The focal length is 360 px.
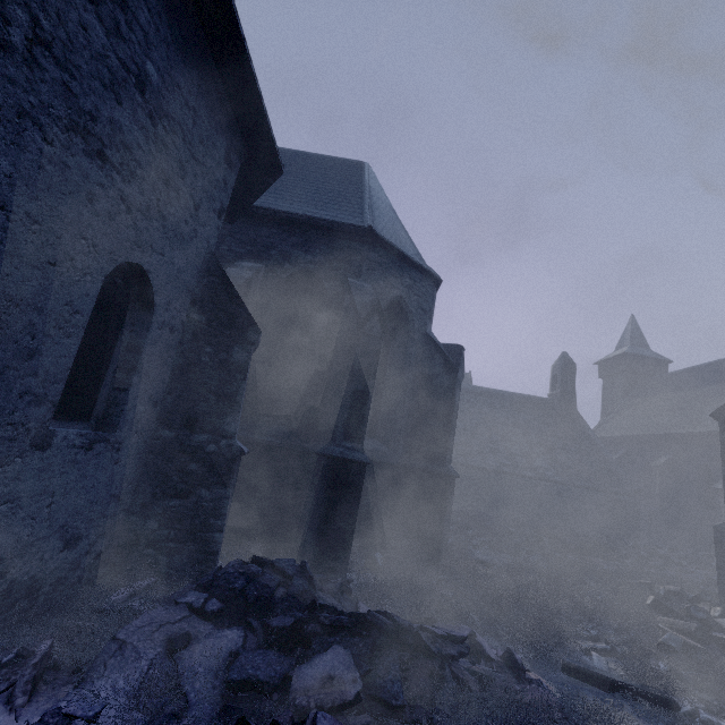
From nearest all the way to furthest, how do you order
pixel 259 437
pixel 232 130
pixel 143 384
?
1. pixel 143 384
2. pixel 232 130
3. pixel 259 437

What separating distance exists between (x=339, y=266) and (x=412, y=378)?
132 inches

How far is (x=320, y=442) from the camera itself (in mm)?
7180

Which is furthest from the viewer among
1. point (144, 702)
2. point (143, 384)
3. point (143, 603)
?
point (143, 384)

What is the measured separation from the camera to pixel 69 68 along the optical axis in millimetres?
3053

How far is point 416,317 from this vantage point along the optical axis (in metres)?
9.62

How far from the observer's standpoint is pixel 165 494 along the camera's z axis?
5117 mm

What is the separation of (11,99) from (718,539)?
13121 mm

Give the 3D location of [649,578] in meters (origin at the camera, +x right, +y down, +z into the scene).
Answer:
(8.50, 6.39, 10.73)

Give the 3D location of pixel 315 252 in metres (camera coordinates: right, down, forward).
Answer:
(-1.14, -2.67, 8.77)

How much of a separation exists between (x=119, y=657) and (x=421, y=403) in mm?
7287

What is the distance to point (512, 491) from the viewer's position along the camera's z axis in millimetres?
20953

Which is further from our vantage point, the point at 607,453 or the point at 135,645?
the point at 607,453

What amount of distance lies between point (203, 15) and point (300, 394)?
6241 mm

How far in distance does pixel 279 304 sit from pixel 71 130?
5.48 m

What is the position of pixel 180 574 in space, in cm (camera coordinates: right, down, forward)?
(-251, 293, 501)

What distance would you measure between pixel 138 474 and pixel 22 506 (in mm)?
1726

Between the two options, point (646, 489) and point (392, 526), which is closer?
point (392, 526)

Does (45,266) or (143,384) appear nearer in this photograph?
(45,266)

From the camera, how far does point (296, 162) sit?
11.9 metres

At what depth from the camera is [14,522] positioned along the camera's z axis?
328 centimetres

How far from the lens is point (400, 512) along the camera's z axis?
336 inches

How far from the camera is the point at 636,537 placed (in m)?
20.1
